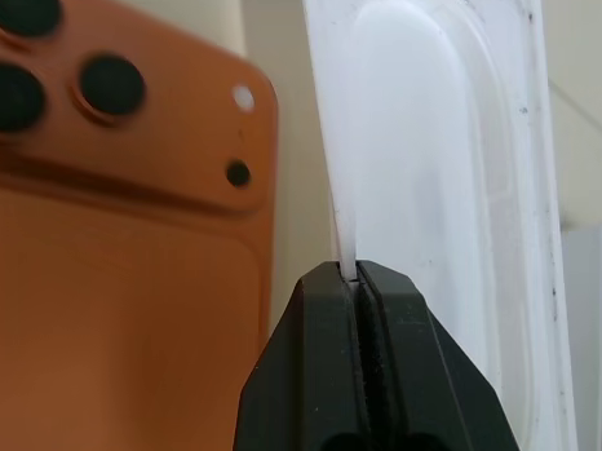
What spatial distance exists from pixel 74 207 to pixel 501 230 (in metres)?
0.121

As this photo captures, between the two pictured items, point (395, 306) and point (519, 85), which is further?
point (519, 85)

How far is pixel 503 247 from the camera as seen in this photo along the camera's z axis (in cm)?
15.6

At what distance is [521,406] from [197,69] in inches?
5.22

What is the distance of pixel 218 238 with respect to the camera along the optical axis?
0.130 metres

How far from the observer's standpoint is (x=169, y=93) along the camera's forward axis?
0.126 meters

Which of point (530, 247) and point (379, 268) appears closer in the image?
point (379, 268)

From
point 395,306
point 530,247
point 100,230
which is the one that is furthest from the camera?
point 530,247

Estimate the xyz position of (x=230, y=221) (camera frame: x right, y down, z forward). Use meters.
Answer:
(-0.018, -0.001, 0.133)

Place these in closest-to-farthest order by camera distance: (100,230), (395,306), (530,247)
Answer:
(395,306) → (100,230) → (530,247)

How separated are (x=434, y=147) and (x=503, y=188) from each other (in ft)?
0.087

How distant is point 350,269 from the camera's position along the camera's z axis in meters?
0.093

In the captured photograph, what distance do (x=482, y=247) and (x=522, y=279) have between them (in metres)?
0.015

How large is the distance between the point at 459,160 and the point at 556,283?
5.4cm

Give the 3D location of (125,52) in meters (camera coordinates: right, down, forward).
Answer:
(-0.042, -0.041, 0.121)

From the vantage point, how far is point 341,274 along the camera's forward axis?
0.091 metres

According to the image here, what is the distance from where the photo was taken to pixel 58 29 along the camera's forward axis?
0.366ft

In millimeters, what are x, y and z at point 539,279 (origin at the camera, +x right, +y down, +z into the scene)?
(72, 16, 153)

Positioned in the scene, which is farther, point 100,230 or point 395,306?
point 100,230

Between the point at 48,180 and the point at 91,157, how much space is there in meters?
0.010

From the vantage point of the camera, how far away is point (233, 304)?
128mm

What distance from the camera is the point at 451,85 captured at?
0.161 m

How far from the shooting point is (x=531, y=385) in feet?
0.495
